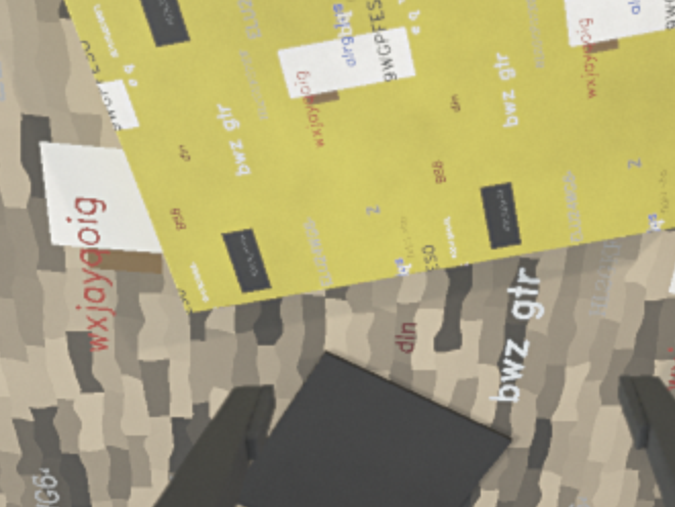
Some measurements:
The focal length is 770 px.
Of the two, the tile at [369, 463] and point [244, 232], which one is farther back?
the tile at [369, 463]
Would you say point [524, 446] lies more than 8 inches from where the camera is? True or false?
true
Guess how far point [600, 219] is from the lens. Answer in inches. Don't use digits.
ten inches
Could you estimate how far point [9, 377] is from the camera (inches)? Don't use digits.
thirteen inches
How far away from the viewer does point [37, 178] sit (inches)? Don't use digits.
eleven inches
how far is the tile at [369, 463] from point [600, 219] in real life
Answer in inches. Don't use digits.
six inches
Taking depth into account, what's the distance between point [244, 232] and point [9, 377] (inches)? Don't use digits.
five inches
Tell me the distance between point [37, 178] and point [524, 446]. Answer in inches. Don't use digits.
nine inches
